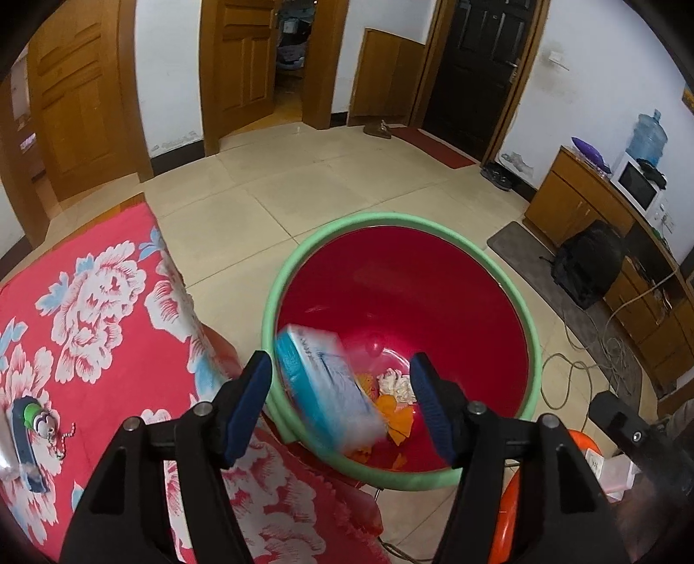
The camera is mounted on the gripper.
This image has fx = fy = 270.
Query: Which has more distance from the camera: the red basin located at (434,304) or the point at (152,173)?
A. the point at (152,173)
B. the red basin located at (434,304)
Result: A
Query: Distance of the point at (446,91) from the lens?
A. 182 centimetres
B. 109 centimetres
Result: A
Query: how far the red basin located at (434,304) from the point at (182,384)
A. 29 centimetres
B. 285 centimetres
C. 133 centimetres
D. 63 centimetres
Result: A
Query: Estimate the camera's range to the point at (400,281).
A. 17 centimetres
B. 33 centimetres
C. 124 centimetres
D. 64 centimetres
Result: B
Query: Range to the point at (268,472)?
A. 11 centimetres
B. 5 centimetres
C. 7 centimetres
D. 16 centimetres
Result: A
